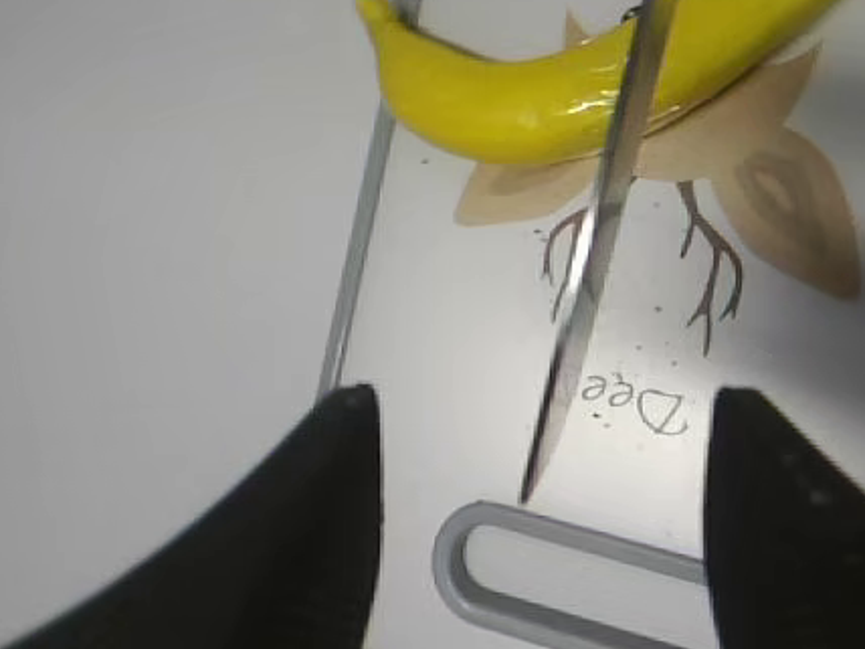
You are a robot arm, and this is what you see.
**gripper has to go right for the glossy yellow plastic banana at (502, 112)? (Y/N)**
N

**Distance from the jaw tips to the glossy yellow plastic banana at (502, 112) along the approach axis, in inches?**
8.3 in

